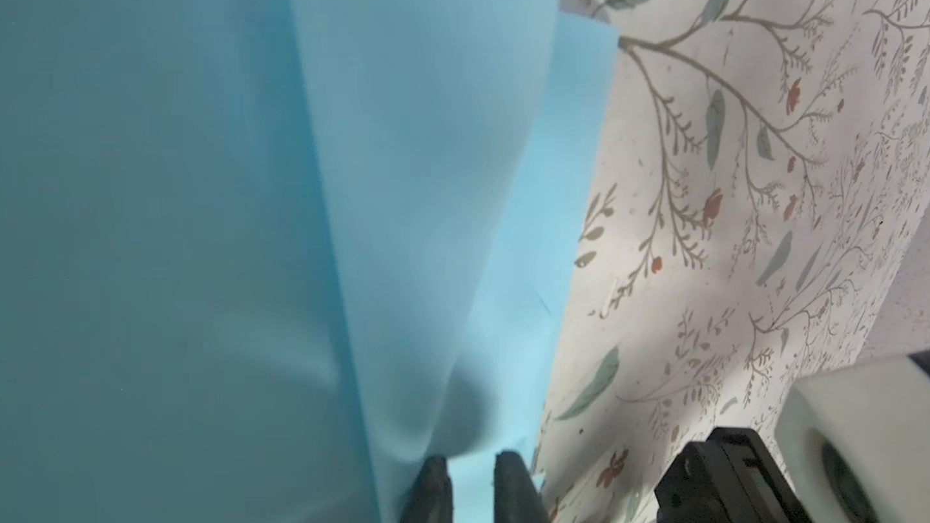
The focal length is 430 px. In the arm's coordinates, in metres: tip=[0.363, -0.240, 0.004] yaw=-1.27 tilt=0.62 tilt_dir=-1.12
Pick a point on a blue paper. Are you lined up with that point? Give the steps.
Blue paper: pixel (128, 221)
Where the gripper would land if lowered vertically: (458, 461)
Error right in the image: about -0.045 m
Error up in the image: about 0.064 m
Image right, in the arm's axes = (cos(yaw), sin(yaw)) = (cos(-1.27), sin(-1.27)) = (0.296, -0.955)
Image up, in the arm's axes = (-sin(yaw), cos(yaw)) = (0.955, 0.296)
Move = error right * image right + error up * image up = -0.045 * (0.296, -0.955) + 0.064 * (0.955, 0.296) = (0.048, 0.062) m
Target = tip + move = (0.363, -0.240) + (0.048, 0.062) = (0.411, -0.178) m
Distance to move = sqrt(0.048^2 + 0.062^2) = 0.078 m
Lined up (within 0.02 m)? 0.078 >= 0.02, so no
